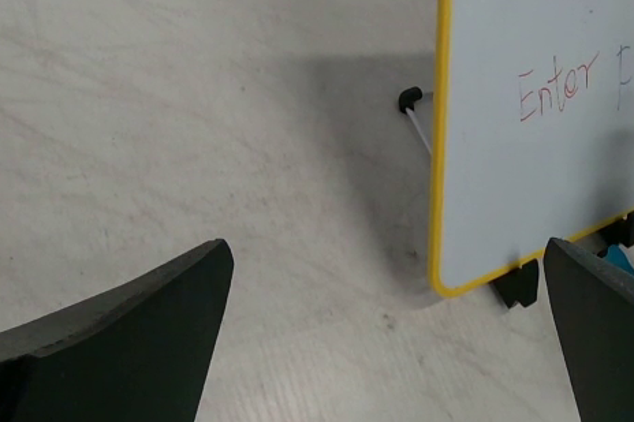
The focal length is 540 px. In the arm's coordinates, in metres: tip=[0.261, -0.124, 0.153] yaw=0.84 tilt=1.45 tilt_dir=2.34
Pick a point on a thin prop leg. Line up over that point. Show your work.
Thin prop leg: pixel (413, 103)
Spot straight below the gripper: (240, 362)
Gap right in the picture ≈ 0.098 m
Gap up in the picture ≈ 0.196 m
Picture right, in the arm's axes = (cos(yaw), sin(yaw)) = (cos(0.84), sin(0.84)) = (0.667, 0.745)
Picture up, in the arm's axes = (-sin(yaw), cos(yaw)) = (-0.745, 0.667)
Move = gap right * picture right + gap up * picture up = 0.098 * (0.667, 0.745) + 0.196 * (-0.745, 0.667) = (-0.081, 0.204) m
Goal = tip + move = (0.261, -0.124) + (-0.081, 0.204) = (0.180, 0.080) m
Length of the move = sqrt((-0.081)^2 + 0.204^2) = 0.219 m
Lined up before the move (within 0.02 m)? 0.219 >= 0.02, so no
